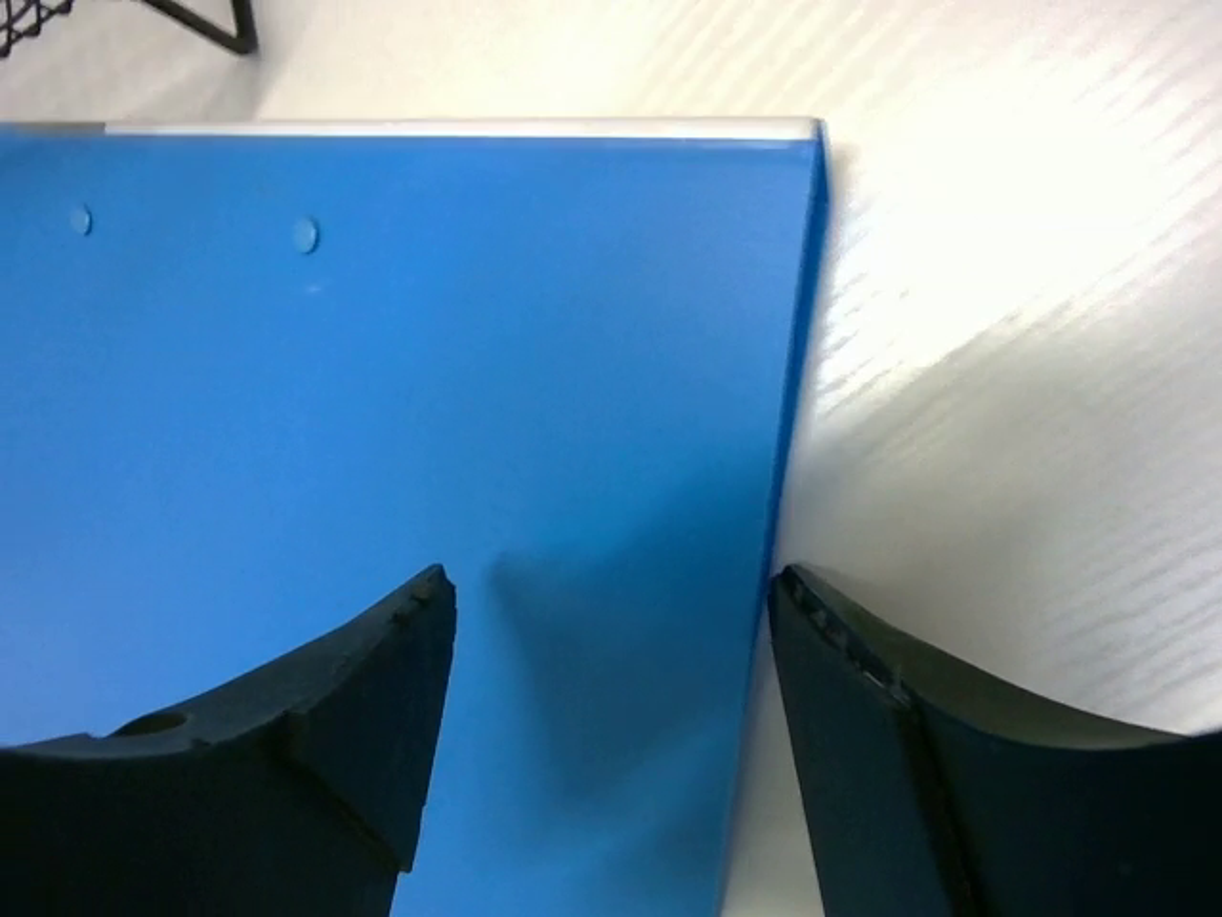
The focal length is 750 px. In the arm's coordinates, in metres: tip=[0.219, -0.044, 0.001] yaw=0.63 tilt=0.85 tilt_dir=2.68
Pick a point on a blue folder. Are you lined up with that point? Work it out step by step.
Blue folder: at (312, 367)
Where the gripper would land if lowered straight down: (624, 574)
Offset right in the image ≈ -0.082 m
Offset up in the image ≈ 0.044 m
Image right, in the arm's axes = (cos(yaw), sin(yaw)) = (cos(0.63), sin(0.63)) = (0.808, 0.589)
Image up, in the arm's axes = (-sin(yaw), cos(yaw)) = (-0.589, 0.808)
Move = offset right × image right + offset up × image up = -0.082 × (0.808, 0.589) + 0.044 × (-0.589, 0.808) = (-0.092, -0.013) m
New position = tip + move = (0.219, -0.044) + (-0.092, -0.013) = (0.127, -0.057) m
Distance to move = √((-0.092)² + (-0.013)²) = 0.093 m
Lined up (within 0.02 m)? 0.093 ≥ 0.02, so no
